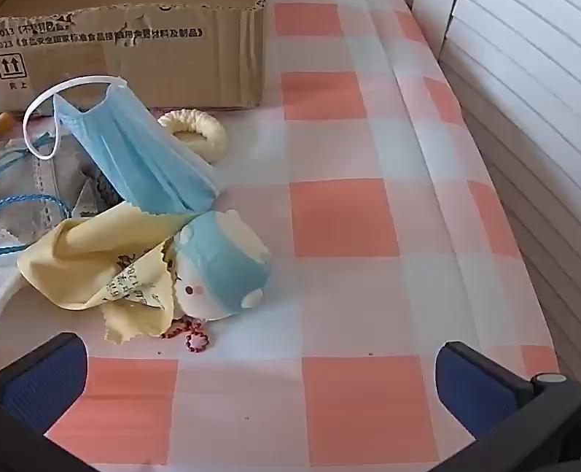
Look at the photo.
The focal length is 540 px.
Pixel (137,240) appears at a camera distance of 23.7 cm.
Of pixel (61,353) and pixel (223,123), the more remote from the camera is pixel (223,123).
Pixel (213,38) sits 30.5 cm from the camera.
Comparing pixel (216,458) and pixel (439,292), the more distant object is pixel (439,292).
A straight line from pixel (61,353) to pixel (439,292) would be 20.5 cm long.
